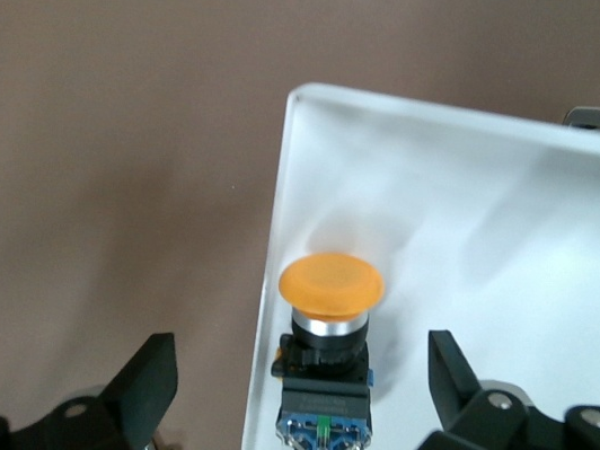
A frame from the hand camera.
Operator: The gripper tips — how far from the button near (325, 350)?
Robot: Approximately 14 mm
